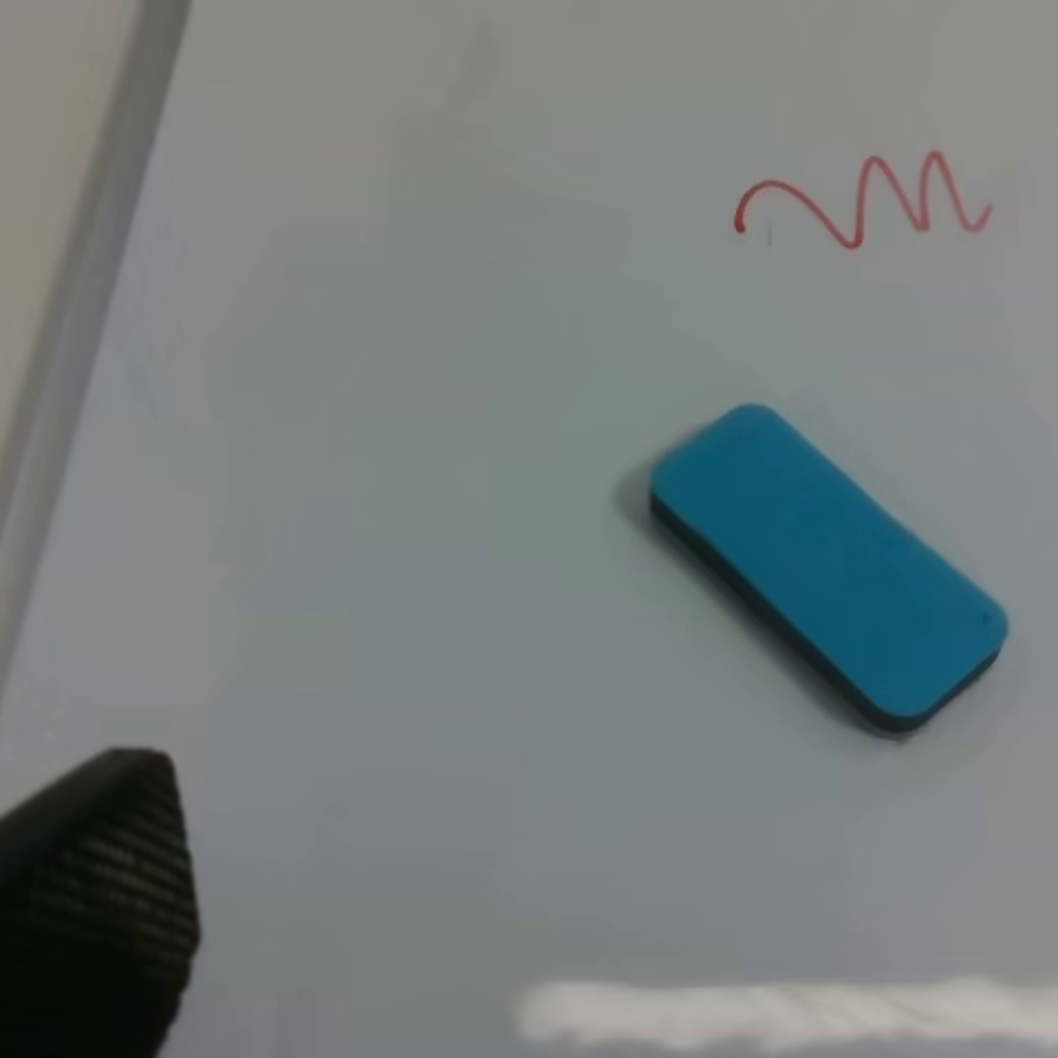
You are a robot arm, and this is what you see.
**What's the span of the eraser at pixel 827,565 along its longest direction?**
Looks like 0.110 meters.

**distance from camera to the eraser at pixel 827,565?**
Estimated at 0.381 meters.

**Please give distance of the notes at pixel 865,206 from the eraser at pixel 827,565.**
Roughly 0.158 meters.

